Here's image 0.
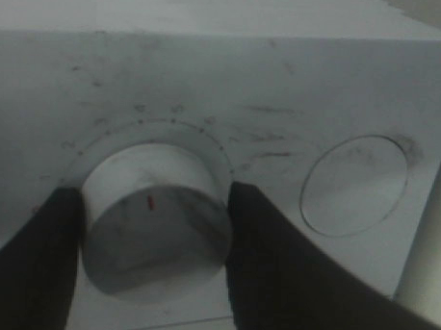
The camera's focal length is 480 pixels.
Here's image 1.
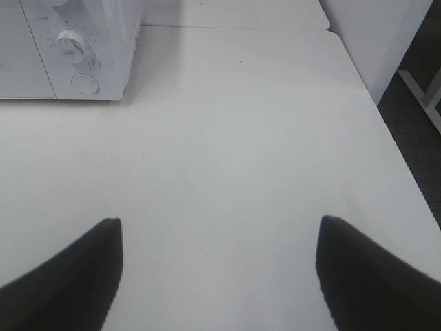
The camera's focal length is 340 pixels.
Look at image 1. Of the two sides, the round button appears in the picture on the left.
